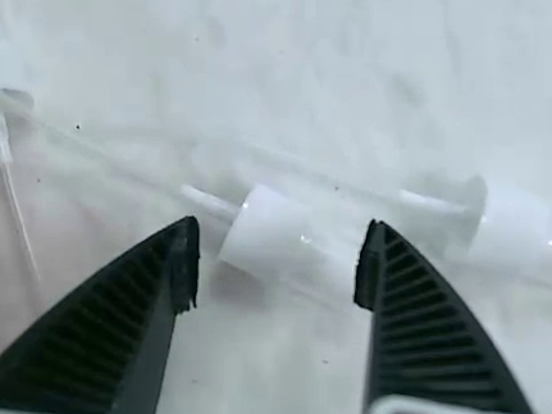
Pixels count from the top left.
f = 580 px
- Looking at this photo, what's the depth of point [471, 328]? Answer in a sentence.
- From the viewpoint of this photo, point [471, 328] is 10.3 cm away.
- What's the camera's distance to point [241, 381]? Answer in a sentence.
- The camera is separated from point [241, 381] by 16.8 cm.
- How far is point [191, 0] from where the picture was taken? Answer in a sentence.
- From the viewpoint of this photo, point [191, 0] is 19.2 cm away.
- How much distance separates the camera from point [218, 401]? Answer in a sentence.
- Point [218, 401] lies at roughly 16.7 cm from the camera.
- Let me know the depth of point [196, 328]. Answer in a sentence.
- The photo places point [196, 328] at a depth of 17.1 cm.
